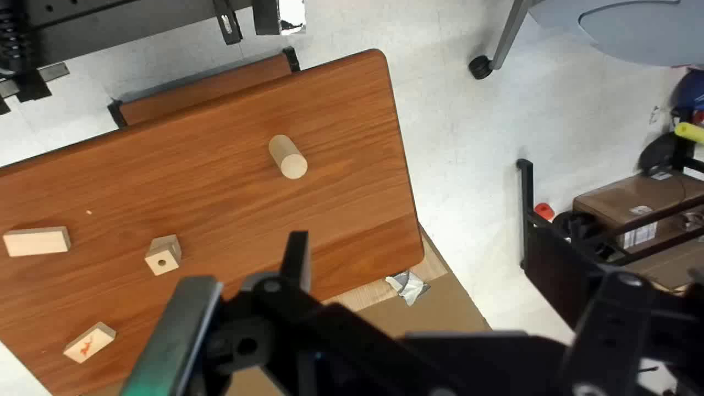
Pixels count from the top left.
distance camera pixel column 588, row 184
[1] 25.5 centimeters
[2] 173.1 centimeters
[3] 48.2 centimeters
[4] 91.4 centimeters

[2] 173.1 centimeters

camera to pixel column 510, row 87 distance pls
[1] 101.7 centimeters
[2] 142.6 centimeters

[2] 142.6 centimeters

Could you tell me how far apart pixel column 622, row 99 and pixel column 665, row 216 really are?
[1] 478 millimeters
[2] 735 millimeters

[1] 478 millimeters

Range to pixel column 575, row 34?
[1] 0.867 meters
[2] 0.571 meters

[1] 0.867 meters

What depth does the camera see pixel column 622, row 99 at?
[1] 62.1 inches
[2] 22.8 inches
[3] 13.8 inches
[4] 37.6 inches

[1] 62.1 inches

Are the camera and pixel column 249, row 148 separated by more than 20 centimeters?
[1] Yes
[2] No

[1] Yes

